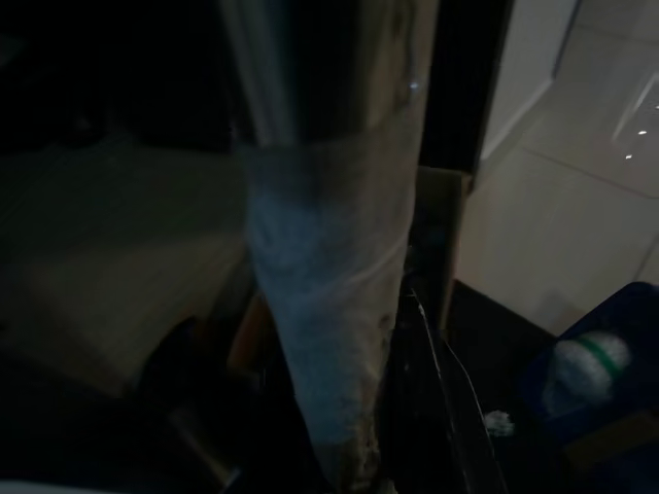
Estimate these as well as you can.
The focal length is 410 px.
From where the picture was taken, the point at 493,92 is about 672 mm away.
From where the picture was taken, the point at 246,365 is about 566 mm away.
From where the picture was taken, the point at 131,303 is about 815 mm away.
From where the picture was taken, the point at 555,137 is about 901 mm away.
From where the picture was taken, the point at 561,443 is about 569 mm away.
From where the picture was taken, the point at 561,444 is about 569 mm away.
